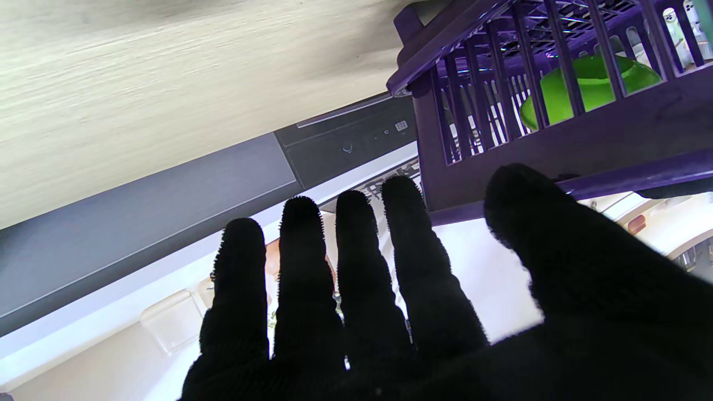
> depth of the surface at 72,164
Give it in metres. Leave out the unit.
0.295
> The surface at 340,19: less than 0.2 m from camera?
no
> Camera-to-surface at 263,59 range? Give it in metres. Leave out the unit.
0.266
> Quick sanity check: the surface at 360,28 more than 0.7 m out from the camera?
no
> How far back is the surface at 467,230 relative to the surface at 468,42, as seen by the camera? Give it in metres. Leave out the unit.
0.444
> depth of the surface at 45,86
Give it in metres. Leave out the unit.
0.182
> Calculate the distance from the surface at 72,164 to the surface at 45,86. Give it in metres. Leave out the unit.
0.148
